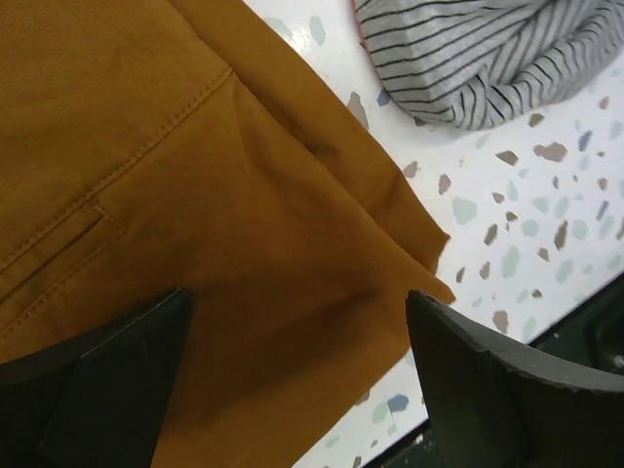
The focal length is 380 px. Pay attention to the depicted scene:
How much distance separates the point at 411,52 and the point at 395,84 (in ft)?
0.062

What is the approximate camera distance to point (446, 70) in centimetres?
16.4

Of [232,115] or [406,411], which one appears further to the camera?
[406,411]

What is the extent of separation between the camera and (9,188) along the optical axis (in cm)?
11.4

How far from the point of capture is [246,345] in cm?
15.5

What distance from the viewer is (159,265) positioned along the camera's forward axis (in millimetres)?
134

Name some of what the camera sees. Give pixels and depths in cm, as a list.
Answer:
- rust-brown woven shorts (195, 146): 13.3 cm
- underwear (488, 58): 17.9 cm

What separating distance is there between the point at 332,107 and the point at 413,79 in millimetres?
41

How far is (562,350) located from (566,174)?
132 mm

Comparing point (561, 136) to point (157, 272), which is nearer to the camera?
point (157, 272)

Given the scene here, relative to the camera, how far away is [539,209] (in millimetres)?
248

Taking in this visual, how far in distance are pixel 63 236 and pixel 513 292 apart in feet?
0.825

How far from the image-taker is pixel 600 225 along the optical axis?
279 mm

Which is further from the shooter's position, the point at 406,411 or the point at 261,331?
the point at 406,411

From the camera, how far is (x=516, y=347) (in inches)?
3.58

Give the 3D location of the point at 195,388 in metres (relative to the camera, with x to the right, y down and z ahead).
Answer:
(-0.048, 0.059, 0.146)

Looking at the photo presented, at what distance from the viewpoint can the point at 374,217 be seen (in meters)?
0.184

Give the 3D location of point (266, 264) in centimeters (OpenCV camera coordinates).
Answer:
(-2.1, 1.1, 15.3)
